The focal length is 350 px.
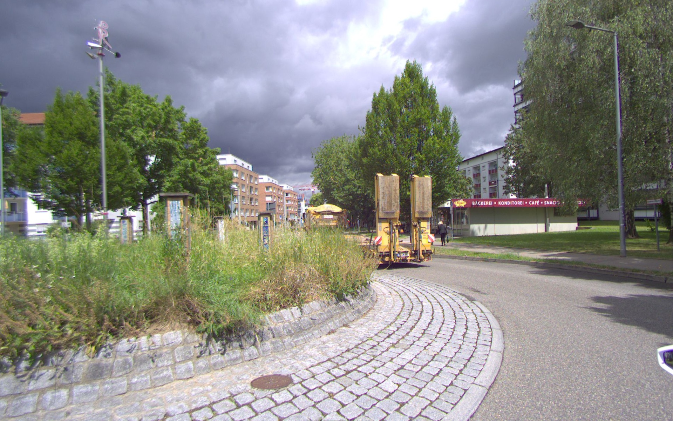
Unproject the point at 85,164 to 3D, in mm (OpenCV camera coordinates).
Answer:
(-13395, -2489, 18210)

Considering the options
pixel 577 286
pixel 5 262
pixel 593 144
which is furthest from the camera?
pixel 593 144

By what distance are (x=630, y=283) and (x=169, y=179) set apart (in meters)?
27.6

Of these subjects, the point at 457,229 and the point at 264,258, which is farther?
the point at 457,229

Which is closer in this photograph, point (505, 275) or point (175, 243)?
point (175, 243)

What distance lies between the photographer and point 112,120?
2767cm

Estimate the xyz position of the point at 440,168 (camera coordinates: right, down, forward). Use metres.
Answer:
(5.51, -2.30, 18.81)

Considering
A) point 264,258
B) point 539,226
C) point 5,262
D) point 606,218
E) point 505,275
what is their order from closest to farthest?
1. point 5,262
2. point 264,258
3. point 505,275
4. point 539,226
5. point 606,218

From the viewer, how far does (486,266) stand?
39.9ft

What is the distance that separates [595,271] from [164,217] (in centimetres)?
1180

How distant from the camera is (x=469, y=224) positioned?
32123 millimetres

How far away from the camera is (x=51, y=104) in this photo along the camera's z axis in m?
18.7

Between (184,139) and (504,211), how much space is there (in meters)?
33.3

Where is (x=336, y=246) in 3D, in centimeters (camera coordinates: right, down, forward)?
(-6, 64, 685)

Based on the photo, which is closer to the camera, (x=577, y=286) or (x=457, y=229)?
(x=577, y=286)

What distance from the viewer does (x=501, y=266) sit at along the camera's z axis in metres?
12.0

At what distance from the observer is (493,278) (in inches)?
374

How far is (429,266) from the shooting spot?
41.0 ft

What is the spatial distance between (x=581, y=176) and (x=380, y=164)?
34.7 ft

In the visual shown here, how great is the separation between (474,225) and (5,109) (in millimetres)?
35878

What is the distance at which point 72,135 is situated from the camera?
717 inches

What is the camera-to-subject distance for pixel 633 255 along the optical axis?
12.1 meters

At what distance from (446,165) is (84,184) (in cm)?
1953
